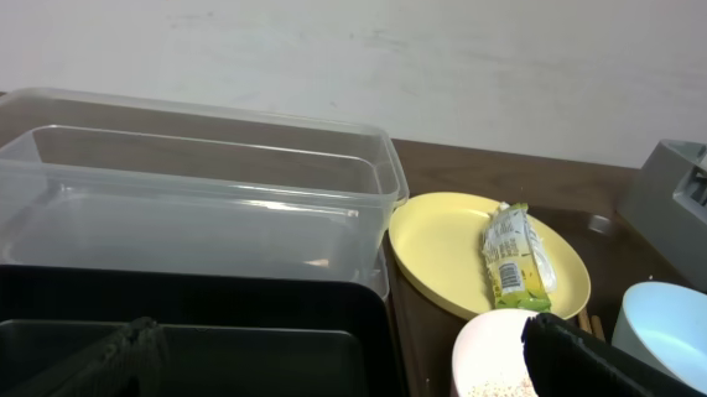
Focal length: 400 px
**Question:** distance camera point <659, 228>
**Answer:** 46.8cm

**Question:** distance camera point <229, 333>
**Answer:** 28.0cm

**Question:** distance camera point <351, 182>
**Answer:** 39.9cm

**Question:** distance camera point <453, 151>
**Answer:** 61.0cm

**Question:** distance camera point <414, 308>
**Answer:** 32.8cm

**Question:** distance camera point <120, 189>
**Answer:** 25.5cm

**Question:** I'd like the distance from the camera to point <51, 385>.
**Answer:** 6.0cm

